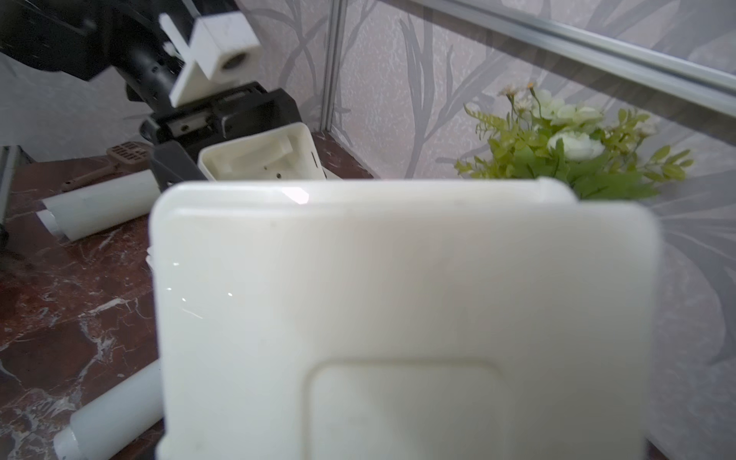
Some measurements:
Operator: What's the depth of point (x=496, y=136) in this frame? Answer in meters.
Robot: 0.369 m, roughly.
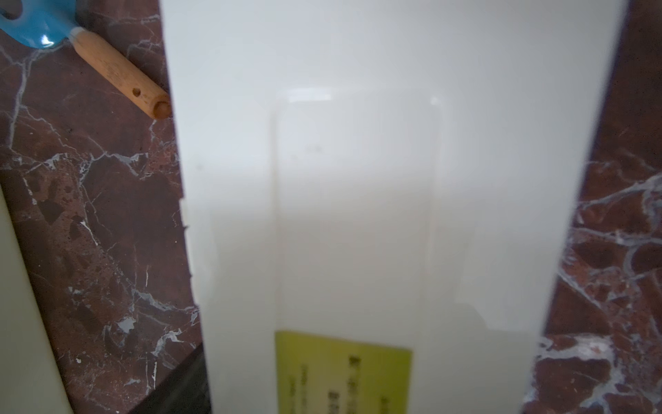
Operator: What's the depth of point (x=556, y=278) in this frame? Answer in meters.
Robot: 0.161 m, roughly.
